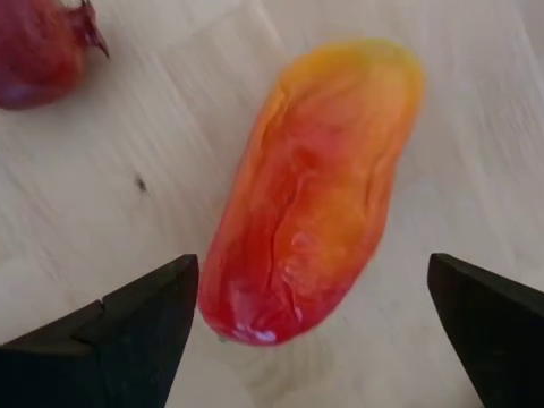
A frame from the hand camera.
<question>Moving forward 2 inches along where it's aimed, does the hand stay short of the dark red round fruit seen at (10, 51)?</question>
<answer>no</answer>
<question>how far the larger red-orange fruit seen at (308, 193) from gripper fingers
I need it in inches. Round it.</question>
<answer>It's 1 inch.</answer>
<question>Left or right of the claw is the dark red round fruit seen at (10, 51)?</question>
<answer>Confirmed: left.</answer>
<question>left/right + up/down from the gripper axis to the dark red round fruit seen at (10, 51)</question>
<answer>Go 3.7 inches to the left and 2.4 inches up.</answer>
